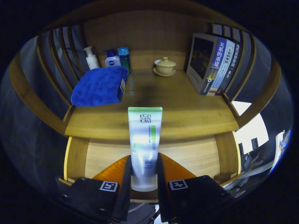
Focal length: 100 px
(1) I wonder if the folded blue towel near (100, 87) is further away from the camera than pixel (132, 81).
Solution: no
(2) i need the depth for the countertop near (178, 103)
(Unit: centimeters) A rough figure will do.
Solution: Close to 28 centimeters.
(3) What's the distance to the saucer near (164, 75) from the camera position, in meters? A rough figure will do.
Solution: The saucer near (164, 75) sits about 0.35 meters away.
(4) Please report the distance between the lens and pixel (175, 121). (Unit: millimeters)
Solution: I'd say 243 millimeters.
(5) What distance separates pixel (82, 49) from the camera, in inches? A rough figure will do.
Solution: 9 inches.
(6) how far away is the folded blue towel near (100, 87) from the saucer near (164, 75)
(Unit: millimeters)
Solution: I'd say 231 millimeters.
